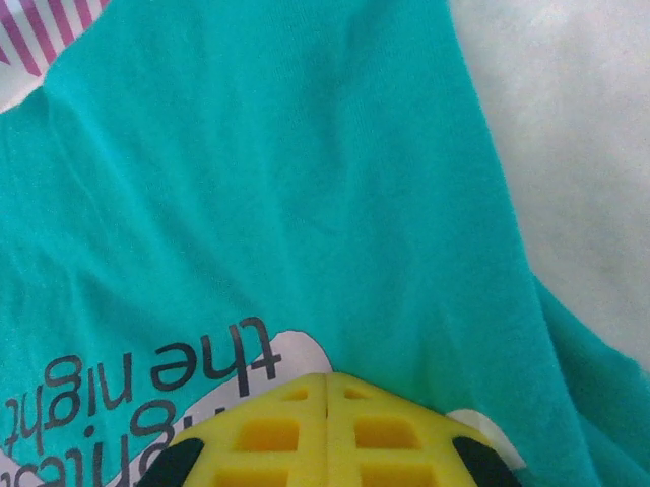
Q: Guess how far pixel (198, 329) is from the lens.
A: Roughly 10.8 centimeters from the viewpoint.
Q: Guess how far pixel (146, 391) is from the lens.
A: Roughly 11.0 centimeters from the viewpoint.
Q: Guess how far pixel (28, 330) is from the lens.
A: Roughly 12.5 centimeters from the viewpoint.
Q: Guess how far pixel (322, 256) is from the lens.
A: Roughly 9.4 centimeters from the viewpoint.
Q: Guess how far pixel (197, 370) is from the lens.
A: Roughly 10.7 centimeters from the viewpoint.
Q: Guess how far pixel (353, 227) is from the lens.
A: Roughly 9.1 centimeters from the viewpoint.
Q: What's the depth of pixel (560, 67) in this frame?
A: Looks like 8.6 centimeters.
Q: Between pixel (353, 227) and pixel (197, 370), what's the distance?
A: Straight line: 5.8 centimeters.
